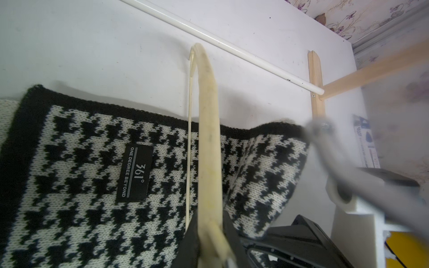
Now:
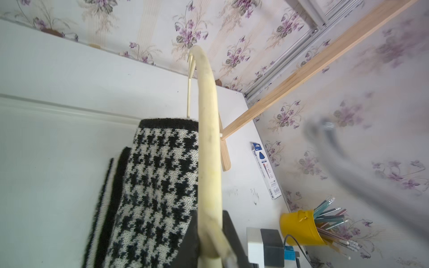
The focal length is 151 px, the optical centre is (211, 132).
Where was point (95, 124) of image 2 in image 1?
[172, 35]
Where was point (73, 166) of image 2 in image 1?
[145, 81]
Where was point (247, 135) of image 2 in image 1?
[352, 106]
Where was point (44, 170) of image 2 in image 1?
[114, 76]
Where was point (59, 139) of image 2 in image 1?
[132, 42]
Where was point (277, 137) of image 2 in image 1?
[396, 118]
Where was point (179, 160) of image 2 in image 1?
moved
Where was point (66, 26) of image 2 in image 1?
out of view
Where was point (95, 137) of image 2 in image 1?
[171, 52]
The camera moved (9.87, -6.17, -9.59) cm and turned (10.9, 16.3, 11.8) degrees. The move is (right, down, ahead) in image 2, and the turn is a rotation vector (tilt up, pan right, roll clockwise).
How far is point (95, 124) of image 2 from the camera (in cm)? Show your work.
Same point in image 1: (172, 35)
Lens distortion: small, but non-square pixels can throw off triangulation
Depth ≈ 32.8 cm
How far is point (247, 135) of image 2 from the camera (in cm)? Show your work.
Same point in image 1: (352, 106)
Lens distortion: small
With the camera's turn undone = (352, 106) rotated by (-10.9, -16.3, -11.8) degrees = (281, 118)
Disparity in x = 281 - 247 = 34 px
Pixels from centre = 281 - 211 = 70 px
Depth = (focal length · move right - pixels from centre · move ahead) / disparity = (151 · 9.87 - 70 · (-9.59)) / 34 = (1490.37 - (-671.3)) / 34 = 2161.67 / 34 = 63.6 cm
